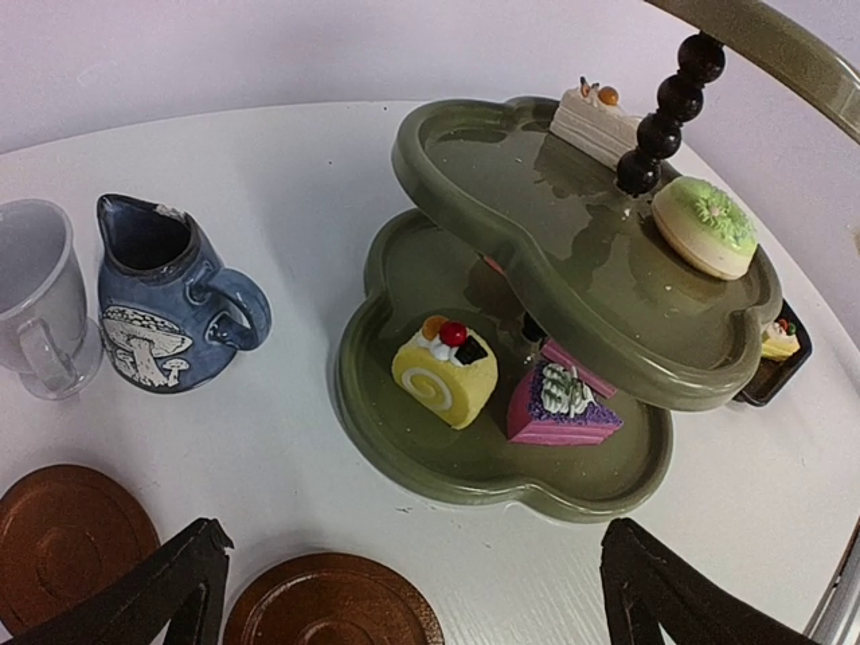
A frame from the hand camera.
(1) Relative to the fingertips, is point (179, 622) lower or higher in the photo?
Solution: Lower
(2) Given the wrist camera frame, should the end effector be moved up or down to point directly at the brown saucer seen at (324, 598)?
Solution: Down
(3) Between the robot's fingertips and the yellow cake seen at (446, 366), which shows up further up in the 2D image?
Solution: The yellow cake seen at (446, 366)
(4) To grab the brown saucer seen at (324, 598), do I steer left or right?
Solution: Left
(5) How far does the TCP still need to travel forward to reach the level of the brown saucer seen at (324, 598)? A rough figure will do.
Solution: Approximately 5 cm
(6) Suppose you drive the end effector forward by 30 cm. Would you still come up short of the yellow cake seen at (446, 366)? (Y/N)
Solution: N
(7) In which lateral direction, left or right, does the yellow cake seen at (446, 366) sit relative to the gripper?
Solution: Right
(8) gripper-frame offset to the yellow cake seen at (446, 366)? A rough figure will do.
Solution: 2 cm to the right, then 4 cm down, then 15 cm forward
